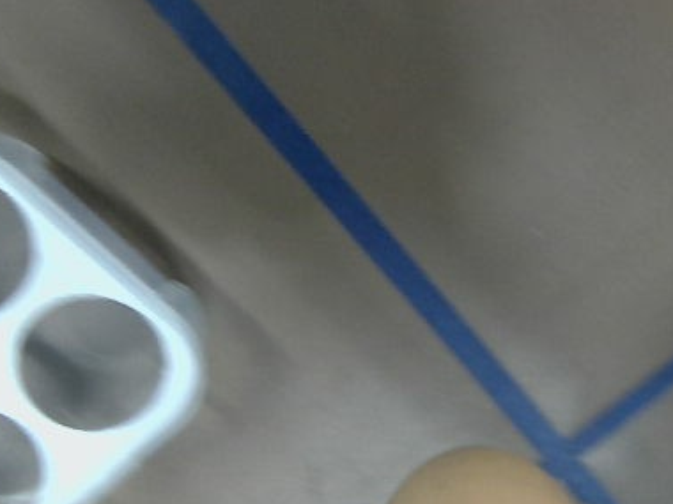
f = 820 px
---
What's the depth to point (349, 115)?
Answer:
241mm
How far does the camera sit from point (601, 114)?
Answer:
247mm
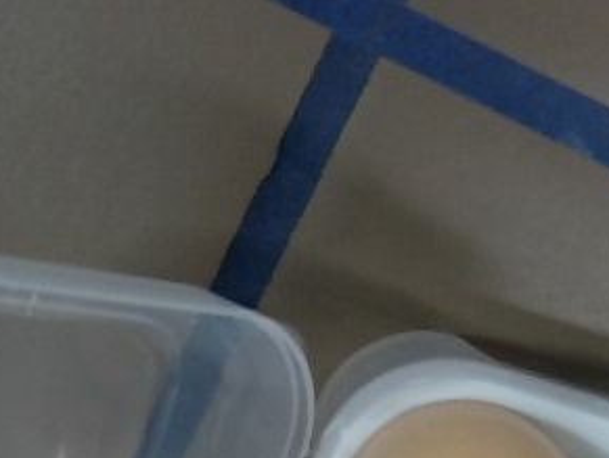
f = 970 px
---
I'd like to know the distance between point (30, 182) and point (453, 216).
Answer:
83mm
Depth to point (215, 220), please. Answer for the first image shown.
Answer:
246mm
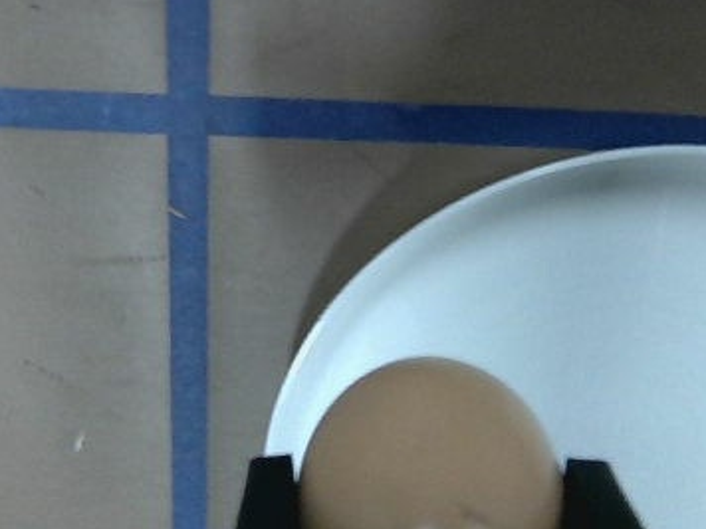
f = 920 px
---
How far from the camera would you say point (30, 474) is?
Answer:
256mm
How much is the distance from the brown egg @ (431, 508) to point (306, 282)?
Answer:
110mm
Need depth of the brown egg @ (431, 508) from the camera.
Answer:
127mm
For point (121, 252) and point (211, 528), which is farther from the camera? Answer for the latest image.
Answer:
point (211, 528)
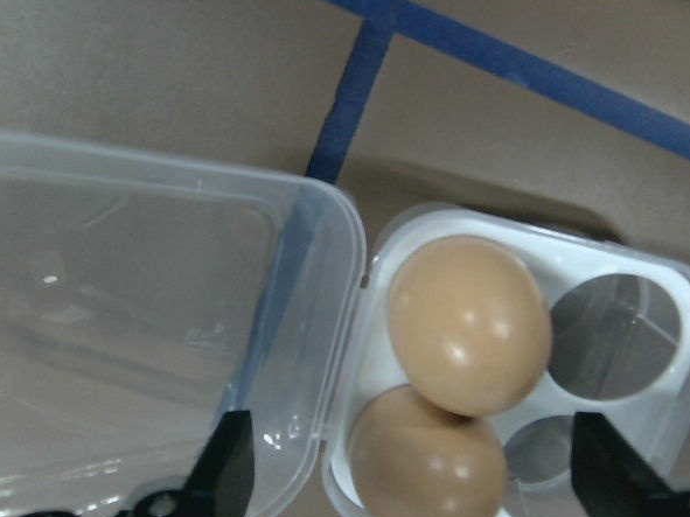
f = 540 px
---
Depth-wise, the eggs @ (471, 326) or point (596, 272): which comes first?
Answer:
the eggs @ (471, 326)
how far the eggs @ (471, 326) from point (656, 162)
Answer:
98mm
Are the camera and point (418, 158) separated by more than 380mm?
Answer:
nope
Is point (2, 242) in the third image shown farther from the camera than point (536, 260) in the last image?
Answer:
yep
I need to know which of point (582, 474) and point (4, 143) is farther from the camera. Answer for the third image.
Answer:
point (4, 143)
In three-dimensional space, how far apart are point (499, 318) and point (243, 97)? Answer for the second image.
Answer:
67mm
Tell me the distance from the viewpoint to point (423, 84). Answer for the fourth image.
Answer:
167mm
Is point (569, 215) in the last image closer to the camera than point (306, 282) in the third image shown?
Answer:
yep
